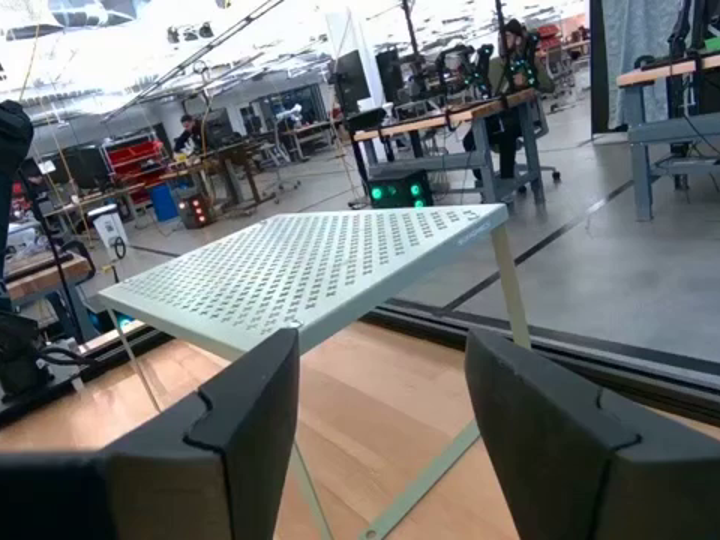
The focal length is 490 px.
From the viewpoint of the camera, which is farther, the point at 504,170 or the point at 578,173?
the point at 578,173

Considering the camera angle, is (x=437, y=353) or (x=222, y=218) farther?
(x=222, y=218)

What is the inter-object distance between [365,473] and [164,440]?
0.332m

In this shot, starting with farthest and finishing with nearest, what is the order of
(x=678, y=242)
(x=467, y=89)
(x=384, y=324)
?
(x=467, y=89) > (x=678, y=242) > (x=384, y=324)

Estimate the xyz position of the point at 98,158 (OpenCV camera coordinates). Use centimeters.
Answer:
(-238.9, -102.0, 432.4)

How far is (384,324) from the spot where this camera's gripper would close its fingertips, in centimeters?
47.8

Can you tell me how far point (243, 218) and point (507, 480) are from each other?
177.88 inches

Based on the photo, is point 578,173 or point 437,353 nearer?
point 437,353

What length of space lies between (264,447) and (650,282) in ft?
8.278

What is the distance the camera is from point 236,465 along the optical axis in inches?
2.41

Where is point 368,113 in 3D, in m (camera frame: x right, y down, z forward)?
(0.055, -1.132, 3.508)

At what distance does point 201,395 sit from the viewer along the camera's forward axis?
0.235ft

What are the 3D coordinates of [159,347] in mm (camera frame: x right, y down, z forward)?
(-298, 114, 711)

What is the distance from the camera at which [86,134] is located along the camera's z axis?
167.32 inches

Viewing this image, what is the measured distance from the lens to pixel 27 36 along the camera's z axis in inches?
150.24

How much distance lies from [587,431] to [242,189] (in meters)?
5.013

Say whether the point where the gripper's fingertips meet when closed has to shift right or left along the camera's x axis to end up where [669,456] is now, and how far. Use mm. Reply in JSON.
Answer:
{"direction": "right", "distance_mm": 29}

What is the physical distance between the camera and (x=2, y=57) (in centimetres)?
379.9

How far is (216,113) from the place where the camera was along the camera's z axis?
4.601 m

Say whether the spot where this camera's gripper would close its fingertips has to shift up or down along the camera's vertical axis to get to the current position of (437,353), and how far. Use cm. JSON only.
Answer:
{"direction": "down", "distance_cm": 6.6}

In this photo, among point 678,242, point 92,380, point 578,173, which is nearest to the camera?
point 92,380

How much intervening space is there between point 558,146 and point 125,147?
4380 millimetres

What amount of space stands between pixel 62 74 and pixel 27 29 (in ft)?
1.275

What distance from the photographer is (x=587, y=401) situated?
7.2cm

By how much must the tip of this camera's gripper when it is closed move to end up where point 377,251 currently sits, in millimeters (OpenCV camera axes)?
(5, -31, 231)

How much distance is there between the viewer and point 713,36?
7.945ft

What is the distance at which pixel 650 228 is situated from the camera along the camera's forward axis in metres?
2.765
